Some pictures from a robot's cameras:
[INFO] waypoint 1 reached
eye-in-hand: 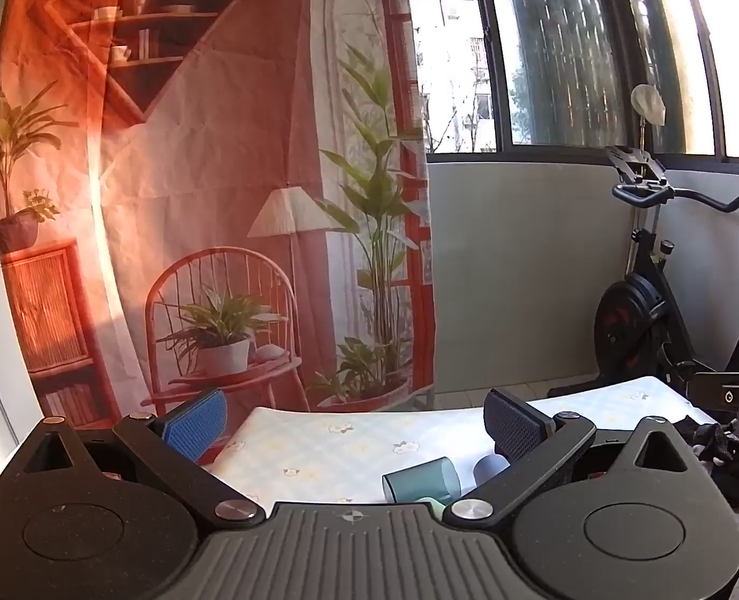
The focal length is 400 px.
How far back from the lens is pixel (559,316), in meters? 1.7
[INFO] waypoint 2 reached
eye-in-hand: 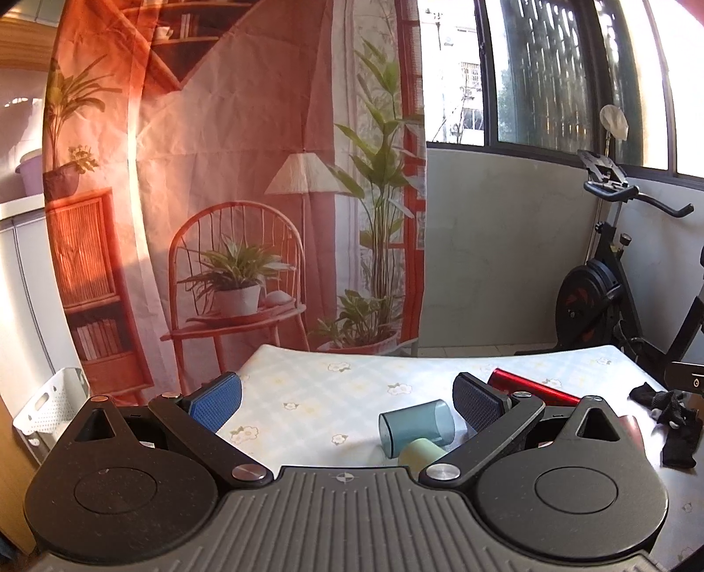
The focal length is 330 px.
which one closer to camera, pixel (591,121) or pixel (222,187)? pixel (222,187)
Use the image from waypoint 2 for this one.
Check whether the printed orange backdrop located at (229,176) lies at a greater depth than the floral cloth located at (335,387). yep
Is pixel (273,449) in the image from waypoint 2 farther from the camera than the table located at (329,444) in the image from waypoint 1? nope
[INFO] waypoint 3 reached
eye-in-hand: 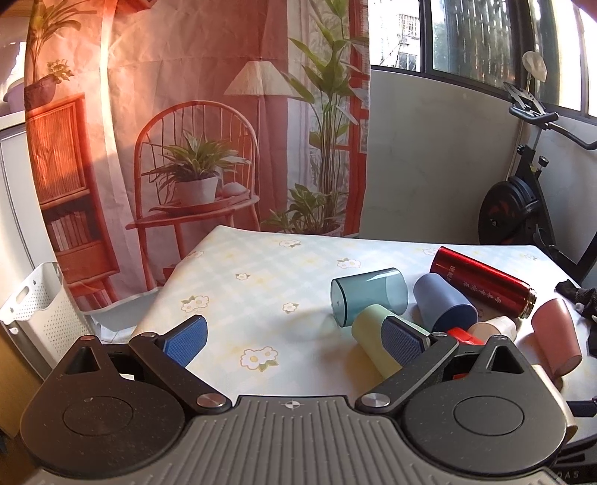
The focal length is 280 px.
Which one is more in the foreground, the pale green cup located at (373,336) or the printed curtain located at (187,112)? pale green cup
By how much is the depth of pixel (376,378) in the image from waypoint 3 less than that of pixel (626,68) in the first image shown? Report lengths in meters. 1.1
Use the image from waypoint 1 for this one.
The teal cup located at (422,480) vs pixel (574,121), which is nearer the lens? teal cup located at (422,480)
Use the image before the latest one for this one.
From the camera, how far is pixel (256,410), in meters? 0.5
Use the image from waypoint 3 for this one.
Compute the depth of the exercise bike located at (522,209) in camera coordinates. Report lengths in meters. 1.0
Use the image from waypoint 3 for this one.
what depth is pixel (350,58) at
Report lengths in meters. 0.9
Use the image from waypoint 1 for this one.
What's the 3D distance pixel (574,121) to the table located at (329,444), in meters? 1.8
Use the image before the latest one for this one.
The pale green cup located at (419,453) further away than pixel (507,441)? yep
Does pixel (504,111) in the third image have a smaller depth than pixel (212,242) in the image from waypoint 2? nope
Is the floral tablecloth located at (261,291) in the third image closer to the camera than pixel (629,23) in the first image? yep
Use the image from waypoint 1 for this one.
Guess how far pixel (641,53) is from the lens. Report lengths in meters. 1.4
